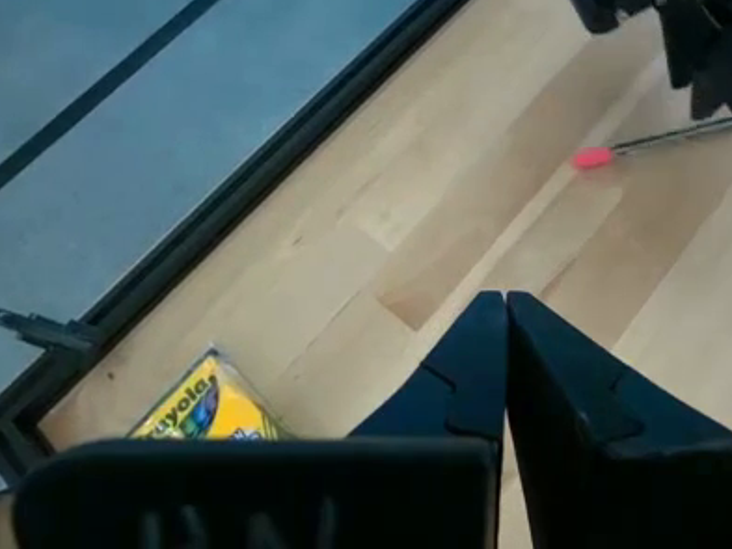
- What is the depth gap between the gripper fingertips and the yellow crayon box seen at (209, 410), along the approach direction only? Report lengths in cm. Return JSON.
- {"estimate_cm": 17.3}
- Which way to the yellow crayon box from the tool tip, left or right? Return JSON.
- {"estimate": "left"}
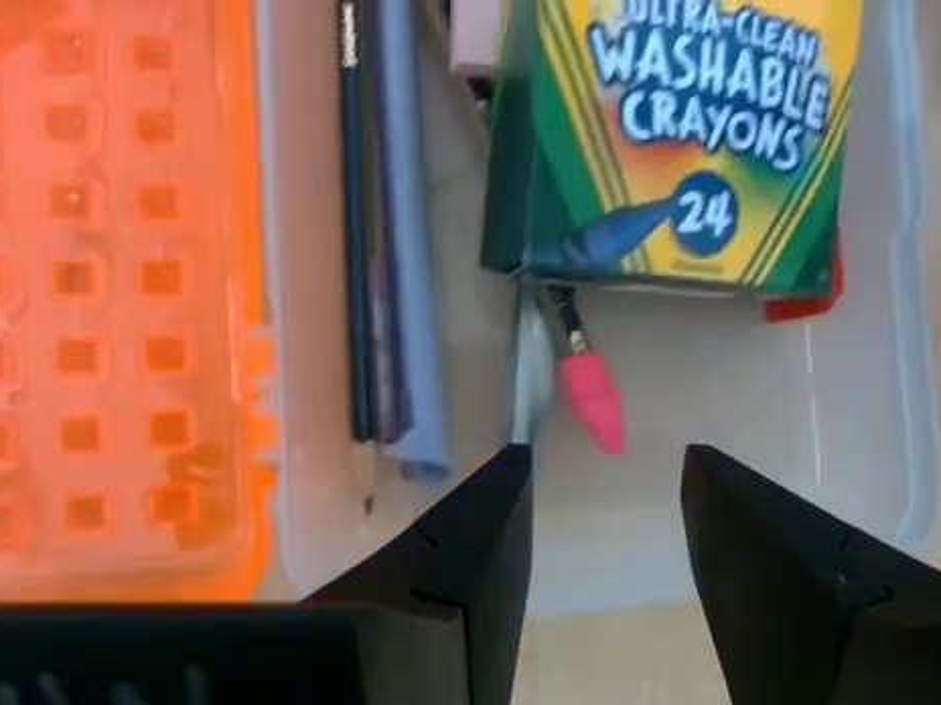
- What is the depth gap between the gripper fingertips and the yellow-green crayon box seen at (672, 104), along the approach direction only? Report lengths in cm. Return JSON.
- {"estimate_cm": 4.4}
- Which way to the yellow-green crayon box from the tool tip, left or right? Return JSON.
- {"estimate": "right"}
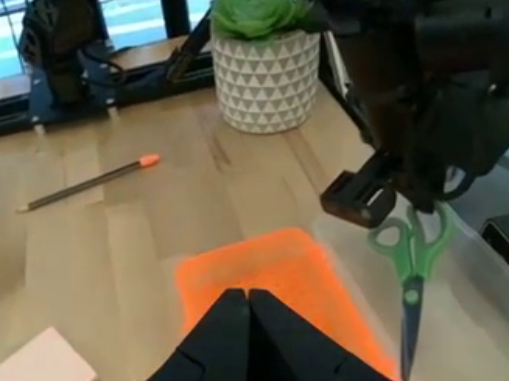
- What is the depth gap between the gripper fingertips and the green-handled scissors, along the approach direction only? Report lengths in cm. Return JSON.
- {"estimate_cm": 31.5}
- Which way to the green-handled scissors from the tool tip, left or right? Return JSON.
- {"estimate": "right"}
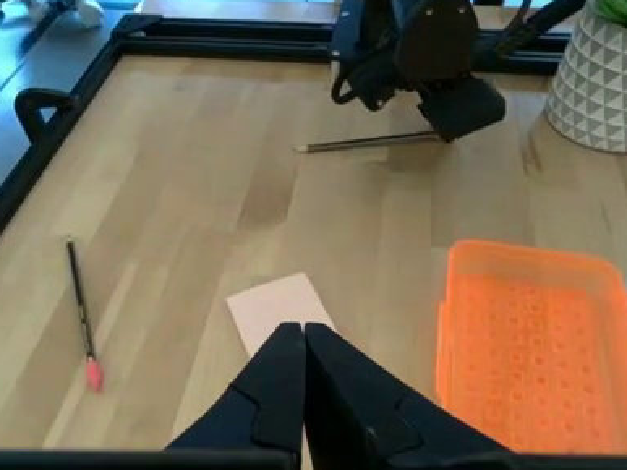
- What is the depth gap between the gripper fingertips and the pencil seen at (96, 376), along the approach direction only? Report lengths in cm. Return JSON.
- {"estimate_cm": 27.2}
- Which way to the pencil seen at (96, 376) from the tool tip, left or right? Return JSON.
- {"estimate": "left"}
